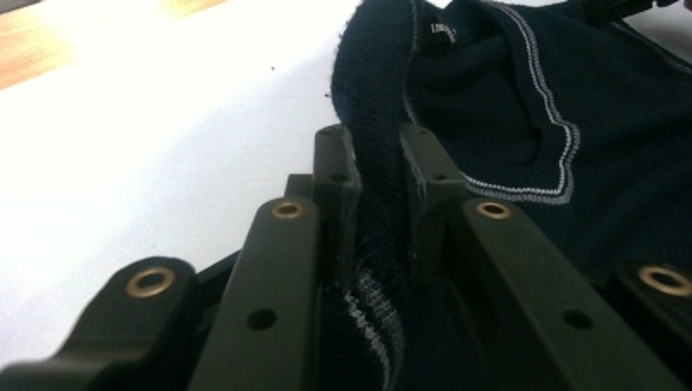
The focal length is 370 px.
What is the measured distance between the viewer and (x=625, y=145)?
0.766 ft

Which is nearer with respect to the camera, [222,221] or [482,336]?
[482,336]

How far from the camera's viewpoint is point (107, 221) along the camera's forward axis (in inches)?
7.21

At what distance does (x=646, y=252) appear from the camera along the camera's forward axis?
0.20m

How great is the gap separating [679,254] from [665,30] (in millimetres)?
215

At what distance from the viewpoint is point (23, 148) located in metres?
0.20

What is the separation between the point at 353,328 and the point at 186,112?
181 millimetres

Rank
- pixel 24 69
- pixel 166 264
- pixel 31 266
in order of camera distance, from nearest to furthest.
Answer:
pixel 166 264 → pixel 31 266 → pixel 24 69

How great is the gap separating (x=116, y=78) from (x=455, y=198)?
230mm

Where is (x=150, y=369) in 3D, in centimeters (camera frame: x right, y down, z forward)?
(-2.8, 2.5, 5.2)

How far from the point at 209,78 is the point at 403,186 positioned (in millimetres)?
183

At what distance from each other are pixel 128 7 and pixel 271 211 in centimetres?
29.5

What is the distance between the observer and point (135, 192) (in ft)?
0.63

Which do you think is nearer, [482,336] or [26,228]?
[482,336]

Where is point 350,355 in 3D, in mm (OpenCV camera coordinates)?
(1, 40, 92)

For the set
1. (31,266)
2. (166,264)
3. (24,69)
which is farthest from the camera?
(24,69)

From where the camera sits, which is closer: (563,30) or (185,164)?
(185,164)

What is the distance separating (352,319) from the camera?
0.09 metres

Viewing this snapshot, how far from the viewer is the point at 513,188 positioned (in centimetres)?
20.6

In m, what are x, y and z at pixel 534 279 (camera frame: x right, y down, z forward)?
(0.031, 0.014, 0.062)

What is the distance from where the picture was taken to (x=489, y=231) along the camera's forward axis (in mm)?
74

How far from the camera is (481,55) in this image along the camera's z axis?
246 millimetres

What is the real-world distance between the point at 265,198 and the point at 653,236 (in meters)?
0.22
